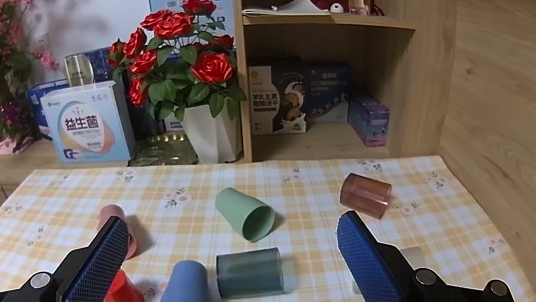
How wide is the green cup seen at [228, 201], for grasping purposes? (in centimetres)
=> ~6.4 cm
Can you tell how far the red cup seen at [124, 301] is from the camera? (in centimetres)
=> ~34.9 cm
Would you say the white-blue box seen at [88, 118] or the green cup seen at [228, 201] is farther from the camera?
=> The white-blue box
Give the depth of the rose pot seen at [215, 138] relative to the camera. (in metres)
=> ~0.717 m
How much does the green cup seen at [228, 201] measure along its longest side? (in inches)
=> ~4.7 in
